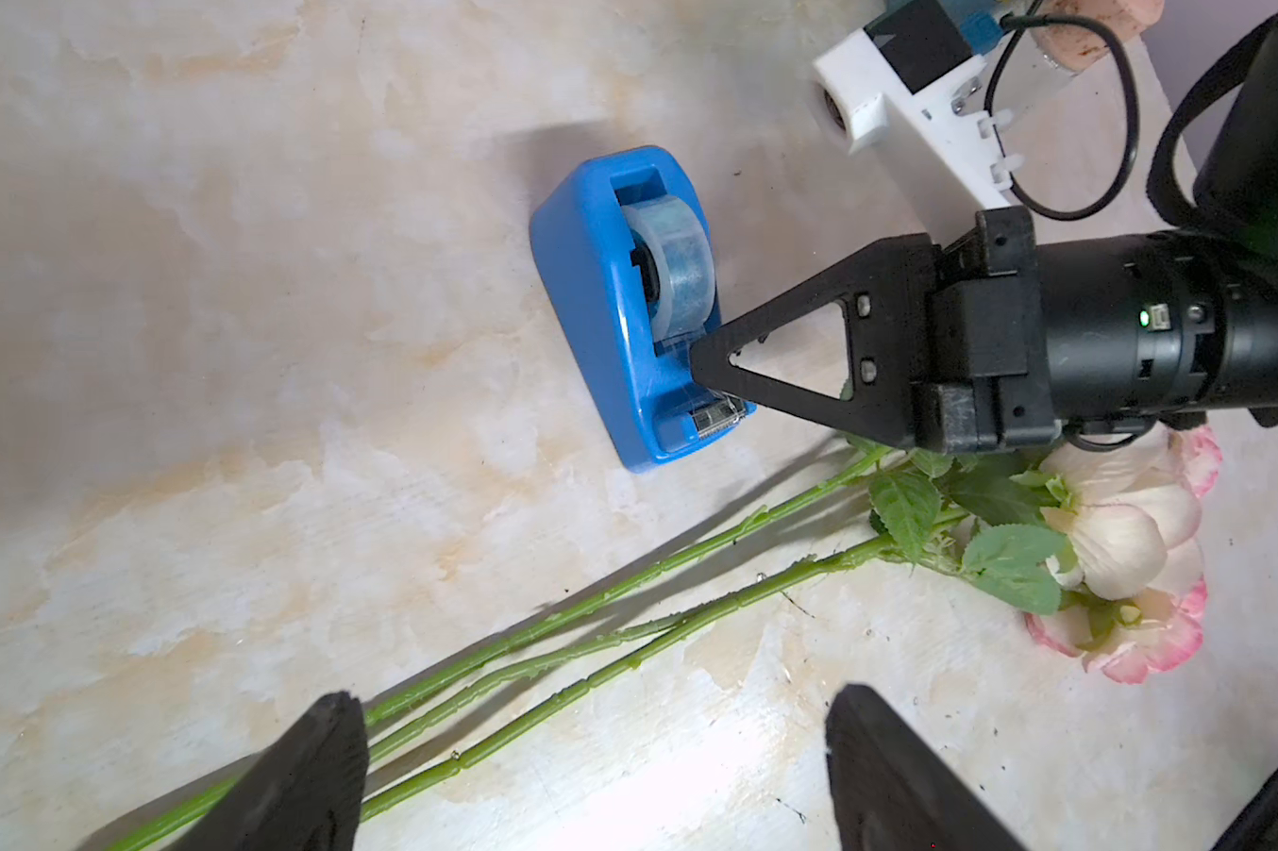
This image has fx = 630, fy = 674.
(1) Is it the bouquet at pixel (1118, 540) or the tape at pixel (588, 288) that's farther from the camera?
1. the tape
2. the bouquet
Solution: 2. the bouquet
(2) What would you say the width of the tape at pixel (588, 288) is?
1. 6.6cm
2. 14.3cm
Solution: 1. 6.6cm
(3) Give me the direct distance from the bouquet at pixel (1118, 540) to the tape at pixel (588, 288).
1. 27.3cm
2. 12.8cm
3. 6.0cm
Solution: 1. 27.3cm
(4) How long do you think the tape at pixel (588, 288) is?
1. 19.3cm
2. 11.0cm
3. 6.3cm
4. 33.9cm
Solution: 2. 11.0cm
